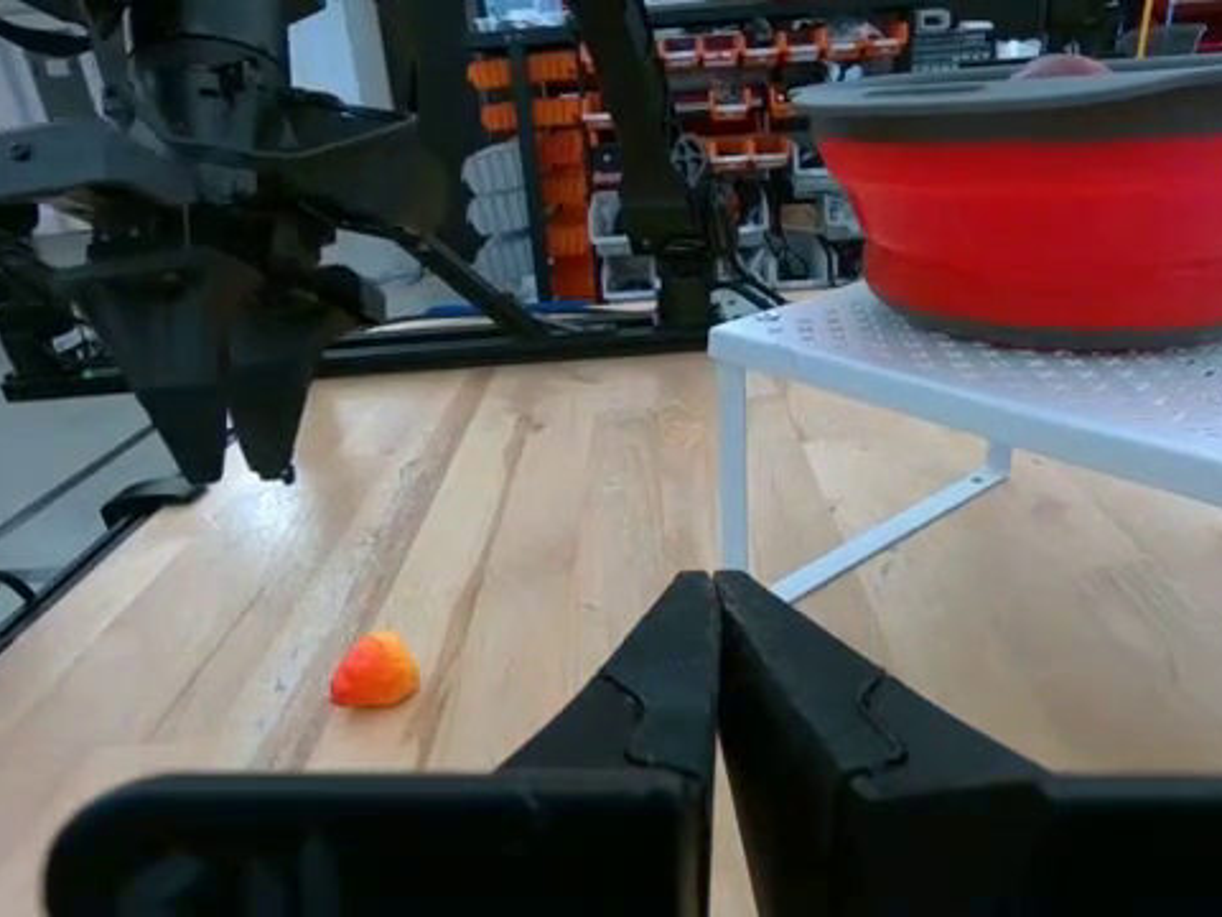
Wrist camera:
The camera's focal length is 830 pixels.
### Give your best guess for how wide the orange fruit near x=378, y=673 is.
3.1 cm.

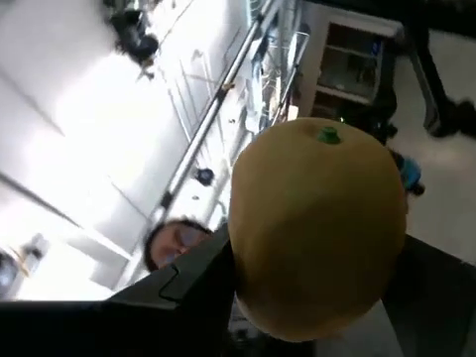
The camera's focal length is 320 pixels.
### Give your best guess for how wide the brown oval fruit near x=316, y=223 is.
4.5 cm.

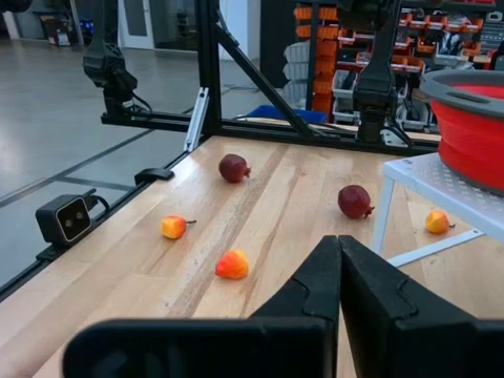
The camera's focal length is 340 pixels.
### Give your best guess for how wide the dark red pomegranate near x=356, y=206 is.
4.4 cm.

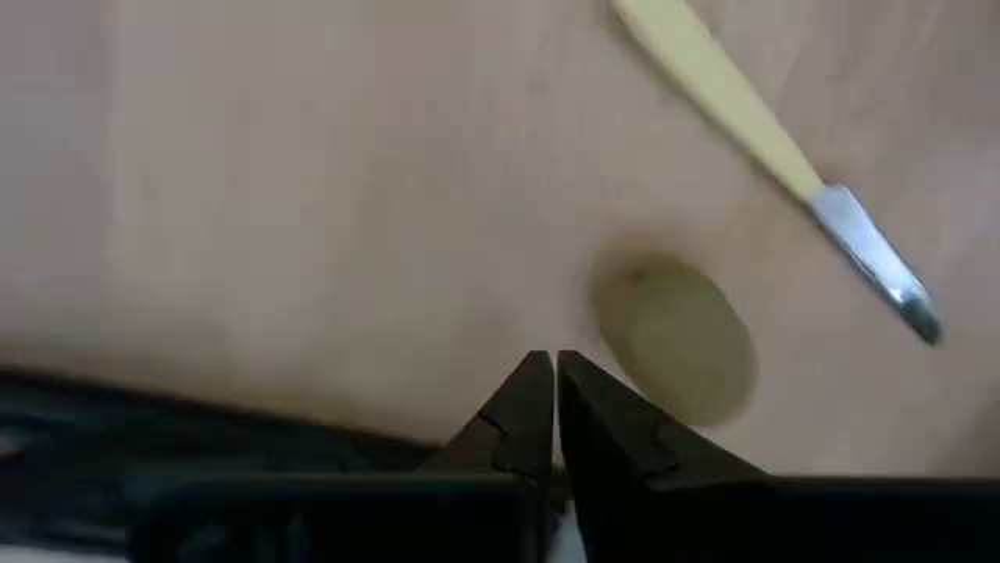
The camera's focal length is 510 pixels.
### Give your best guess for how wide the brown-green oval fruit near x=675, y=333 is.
4.6 cm.

